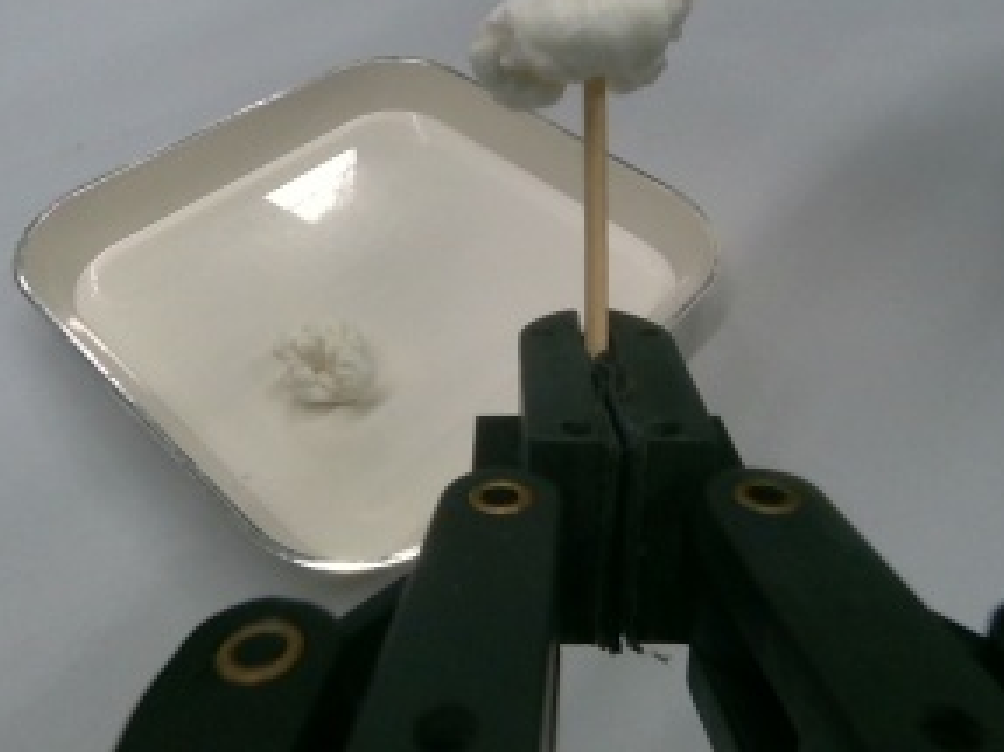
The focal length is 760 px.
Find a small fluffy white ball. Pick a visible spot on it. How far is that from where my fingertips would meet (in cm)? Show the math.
Where the fingertips would meet: pixel (575, 383), depth ≈ 11.4 cm
Small fluffy white ball: pixel (327, 376), depth ≈ 18.5 cm
Ahead = object depth − fingertip depth = 18.5 − 11.4 = 7.1 cm
Right of the fingertips ≈ -5.4 cm
Down from the fingertips ≈ 0.3 cm
Distance = √(ahead² + right² + down²) = √(7.1² + (-5.4)² + 0.3²) = 8.9 cm
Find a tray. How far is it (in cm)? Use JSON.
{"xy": [369, 204], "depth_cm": 24.1}
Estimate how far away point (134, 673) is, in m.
0.148
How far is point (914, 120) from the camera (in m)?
0.294
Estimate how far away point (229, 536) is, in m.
0.168
